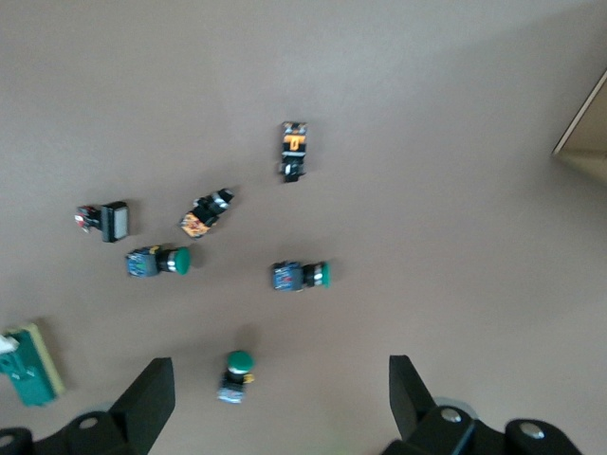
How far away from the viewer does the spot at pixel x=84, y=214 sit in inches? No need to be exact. 19
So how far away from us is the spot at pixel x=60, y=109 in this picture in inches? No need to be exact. 18
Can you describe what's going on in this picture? Several small parts with black, blue, orange and teal colouring are scattered across a plain greyish surface, seen from above. Two dark gripper fingers reach in from the bottom edge. A green object sits at the left, and the corner of something tan shows at the right.
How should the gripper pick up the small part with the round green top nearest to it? Close the fingers gently around the sides of its body, without pressing down on the green top.
